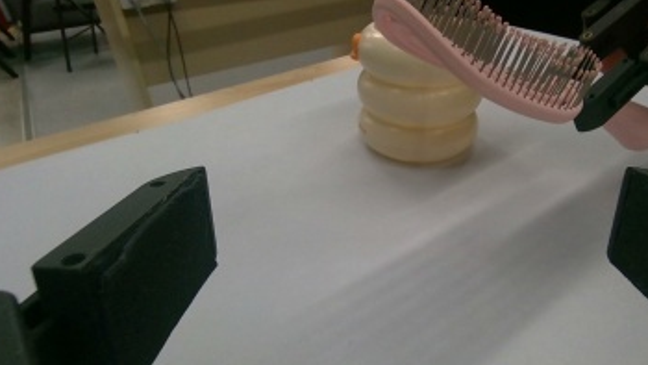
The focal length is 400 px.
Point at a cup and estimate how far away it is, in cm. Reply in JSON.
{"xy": [411, 99], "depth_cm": 29.7}
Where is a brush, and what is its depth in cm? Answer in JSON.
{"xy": [476, 43], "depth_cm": 17.5}
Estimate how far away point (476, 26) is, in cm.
17.5
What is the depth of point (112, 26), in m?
1.464
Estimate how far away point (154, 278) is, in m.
0.069
